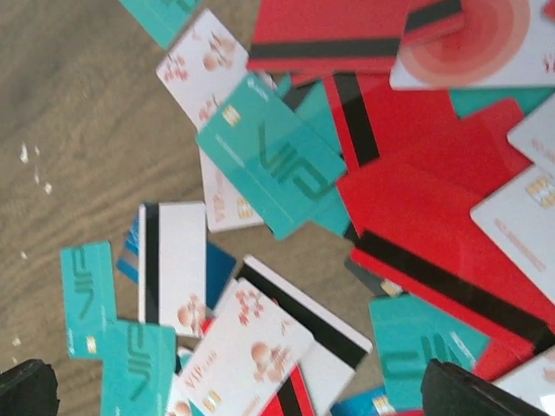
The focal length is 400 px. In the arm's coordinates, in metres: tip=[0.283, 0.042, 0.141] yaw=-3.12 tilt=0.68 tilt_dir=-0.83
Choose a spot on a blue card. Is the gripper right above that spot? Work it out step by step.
Blue card: at (279, 164)
Going straight down, the gripper lands at: (353, 320)
Error right in the picture ≈ -0.038 m
Error up in the picture ≈ 0.086 m
Picture right, in the arm's axes = (cos(yaw), sin(yaw)) = (cos(-3.12), sin(-3.12)) = (-1.000, -0.022)
Picture up, in the arm's axes = (-sin(yaw), cos(yaw)) = (0.022, -1.000)
Move = error right × picture right + error up × picture up = -0.038 × (-1.000, -0.022) + 0.086 × (0.022, -1.000) = (0.040, -0.085) m
Goal = tip + move = (0.283, 0.042) + (0.040, -0.085) = (0.323, -0.043) m
Distance to move = √(0.040² + (-0.085)²) = 0.094 m
Lined up (within 0.02 m)? 0.094 ≥ 0.02, so no
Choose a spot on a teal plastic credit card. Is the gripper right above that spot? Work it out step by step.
Teal plastic credit card: at (140, 357)
Going straight down, the gripper lands at: (353, 320)
Error right in the picture ≈ -0.144 m
Error up in the picture ≈ -0.036 m
Picture right, in the arm's axes = (cos(yaw), sin(yaw)) = (cos(-3.12), sin(-3.12)) = (-1.000, -0.022)
Picture up, in the arm's axes = (-sin(yaw), cos(yaw)) = (0.022, -1.000)
Move = error right × picture right + error up × picture up = -0.144 × (-1.000, -0.022) + (-0.036) × (0.022, -1.000) = (0.143, 0.039) m
Goal = tip + move = (0.283, 0.042) + (0.143, 0.039) = (0.426, 0.081) m
Distance to move = √(0.143² + 0.039²) = 0.148 m
Lined up (within 0.02 m)? 0.148 ≥ 0.02, so no
